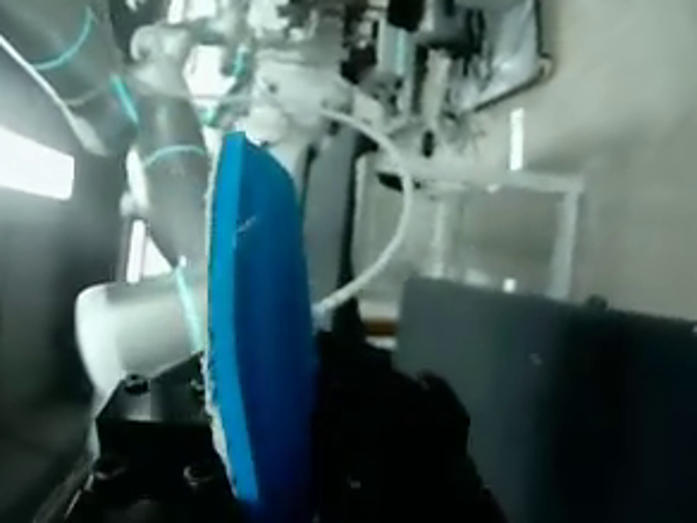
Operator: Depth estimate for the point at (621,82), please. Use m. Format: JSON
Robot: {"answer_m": 1.219}
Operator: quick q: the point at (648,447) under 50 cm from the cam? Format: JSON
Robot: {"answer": true}
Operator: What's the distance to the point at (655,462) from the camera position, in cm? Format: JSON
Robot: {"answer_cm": 21.4}
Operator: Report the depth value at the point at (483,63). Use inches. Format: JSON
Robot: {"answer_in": 77.2}
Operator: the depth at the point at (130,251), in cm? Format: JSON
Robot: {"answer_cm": 570.3}
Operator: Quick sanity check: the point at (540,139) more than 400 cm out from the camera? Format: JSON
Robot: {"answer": false}
